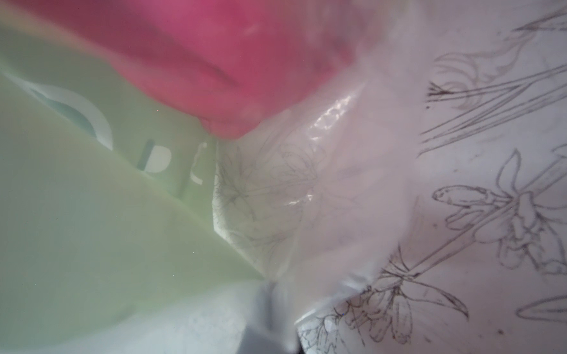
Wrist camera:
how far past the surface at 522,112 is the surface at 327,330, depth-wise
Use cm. 2.2 cm
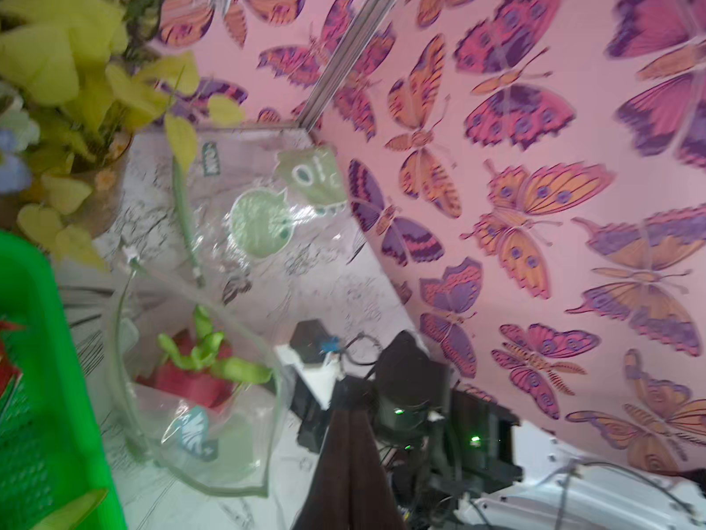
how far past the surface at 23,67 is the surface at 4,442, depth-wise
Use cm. 7.4 cm
